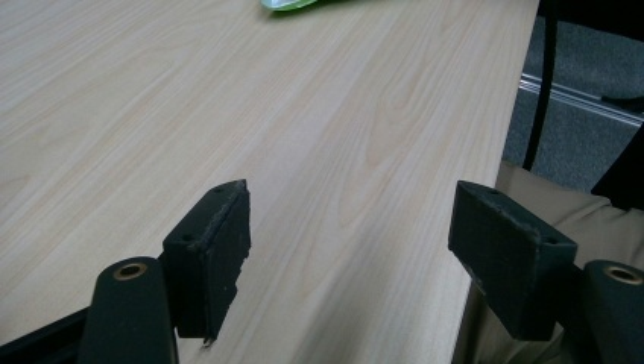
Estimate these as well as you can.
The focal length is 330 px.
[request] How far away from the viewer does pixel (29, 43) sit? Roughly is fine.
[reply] About 0.24 metres from the camera.
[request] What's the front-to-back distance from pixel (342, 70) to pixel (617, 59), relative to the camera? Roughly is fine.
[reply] Just about 1.03 metres.
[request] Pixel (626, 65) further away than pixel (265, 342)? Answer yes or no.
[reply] yes
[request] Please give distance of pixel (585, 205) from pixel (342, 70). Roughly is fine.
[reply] Best guess: 0.22 metres.
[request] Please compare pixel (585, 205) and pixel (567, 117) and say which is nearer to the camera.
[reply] The nearer one is pixel (585, 205).
